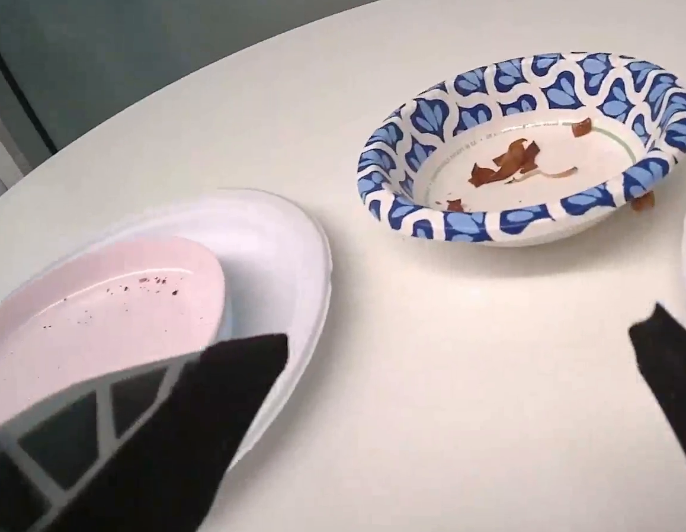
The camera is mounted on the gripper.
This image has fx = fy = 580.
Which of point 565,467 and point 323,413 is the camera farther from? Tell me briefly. The farther one is point 323,413.
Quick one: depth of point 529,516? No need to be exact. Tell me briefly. Depth: 18 cm.
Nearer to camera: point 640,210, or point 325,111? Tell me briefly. point 640,210
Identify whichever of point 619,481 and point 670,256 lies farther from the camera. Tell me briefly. Point 670,256 is the farther one.
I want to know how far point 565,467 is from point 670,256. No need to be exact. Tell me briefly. About 11 cm, straight-line.
